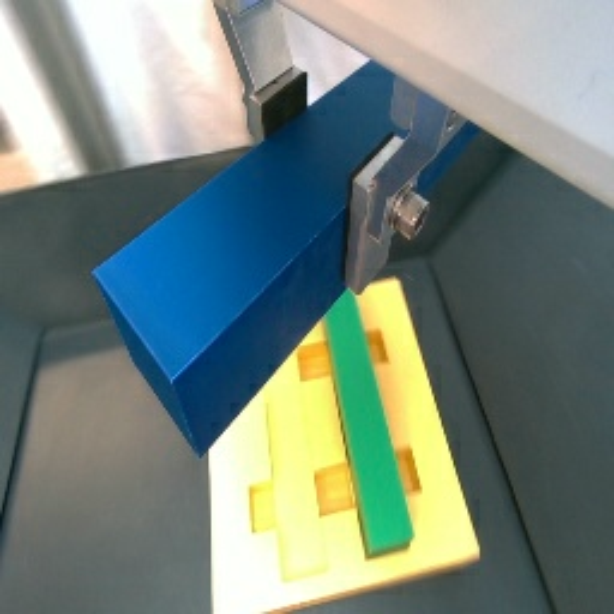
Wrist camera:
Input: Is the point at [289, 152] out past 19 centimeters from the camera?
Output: No
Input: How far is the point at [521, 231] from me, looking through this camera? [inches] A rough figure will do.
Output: 17 inches
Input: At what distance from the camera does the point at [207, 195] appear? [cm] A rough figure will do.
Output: 13 centimeters
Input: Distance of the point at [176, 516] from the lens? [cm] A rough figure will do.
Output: 39 centimeters
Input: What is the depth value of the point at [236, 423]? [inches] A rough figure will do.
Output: 15 inches
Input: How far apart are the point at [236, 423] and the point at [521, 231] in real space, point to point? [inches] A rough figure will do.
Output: 14 inches
